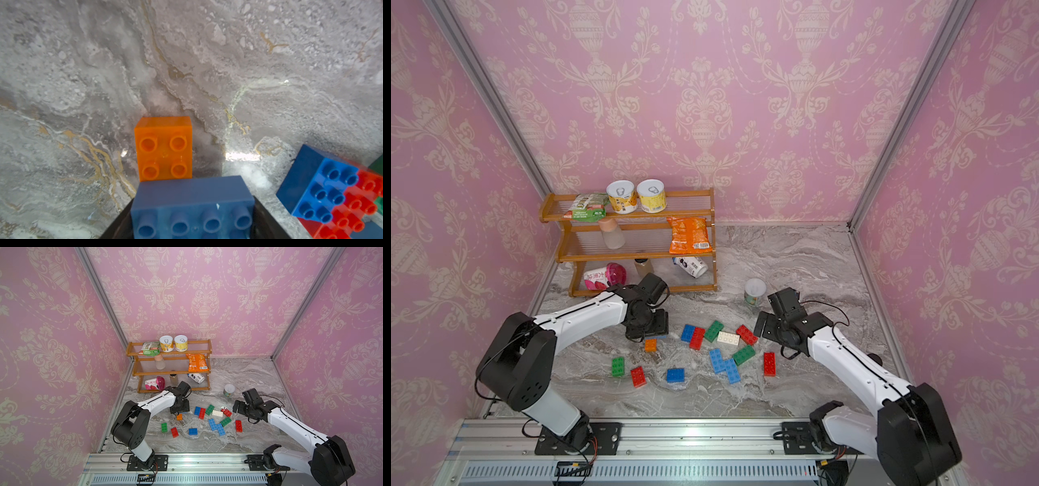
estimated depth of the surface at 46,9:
3.2 inches
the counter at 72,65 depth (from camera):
3.5 inches
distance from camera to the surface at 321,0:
3.6 inches
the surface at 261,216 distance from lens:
3.0 inches
